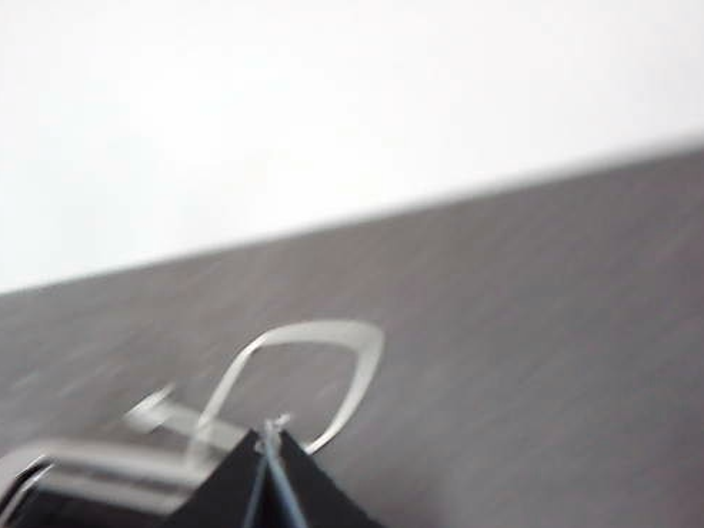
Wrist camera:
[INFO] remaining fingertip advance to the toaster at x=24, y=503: 0.229 m
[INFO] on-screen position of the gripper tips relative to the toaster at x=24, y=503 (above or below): above
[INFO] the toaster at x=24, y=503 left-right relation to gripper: left
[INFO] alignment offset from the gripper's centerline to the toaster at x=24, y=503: 0.162 m to the left / 0.189 m down
